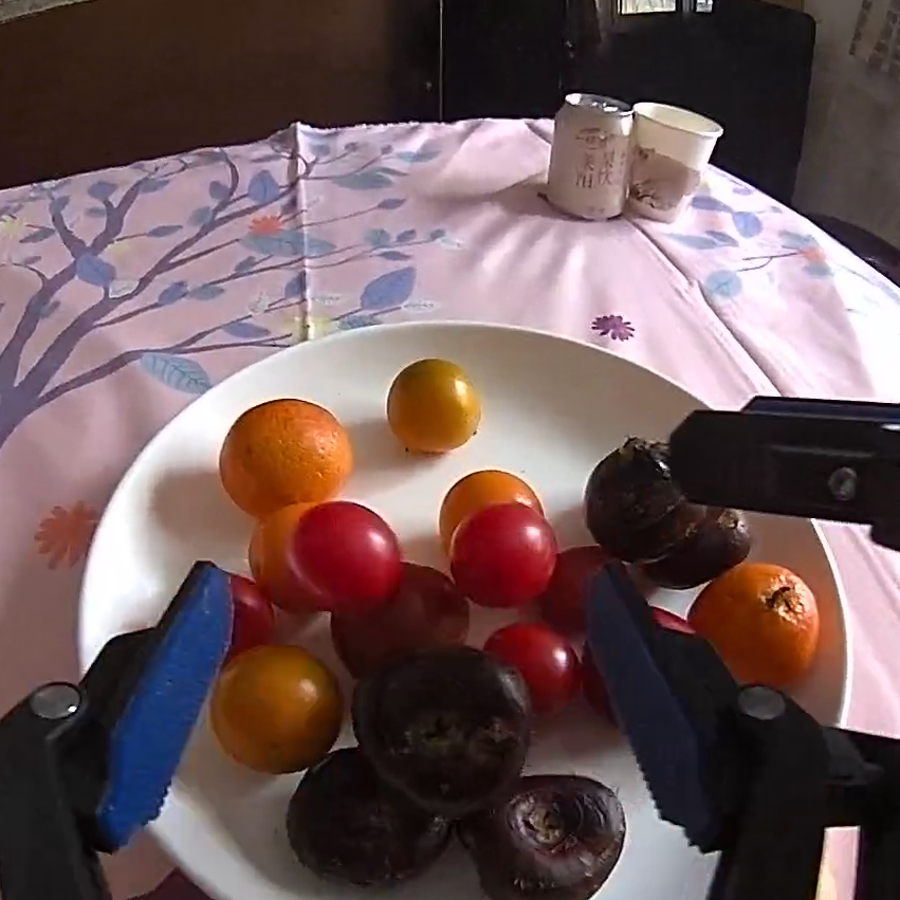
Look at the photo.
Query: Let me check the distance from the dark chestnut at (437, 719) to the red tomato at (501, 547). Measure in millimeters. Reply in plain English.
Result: In the real scene, the dark chestnut at (437, 719) and the red tomato at (501, 547) are separated by 55mm, point to point.
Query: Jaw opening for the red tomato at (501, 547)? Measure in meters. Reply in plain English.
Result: The red tomato at (501, 547) measures 0.031m across.
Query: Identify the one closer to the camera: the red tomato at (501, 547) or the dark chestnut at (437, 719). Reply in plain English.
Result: Comparing the red tomato at (501, 547) with the dark chestnut at (437, 719), the nearer to the camera is the dark chestnut.
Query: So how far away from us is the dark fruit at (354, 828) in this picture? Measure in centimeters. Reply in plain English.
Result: The z-distance from the camera to the dark fruit at (354, 828) is 13.9cm.
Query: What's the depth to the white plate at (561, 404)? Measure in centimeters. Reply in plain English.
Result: In camera coordinates, the white plate at (561, 404) has a depth of 28.5cm.
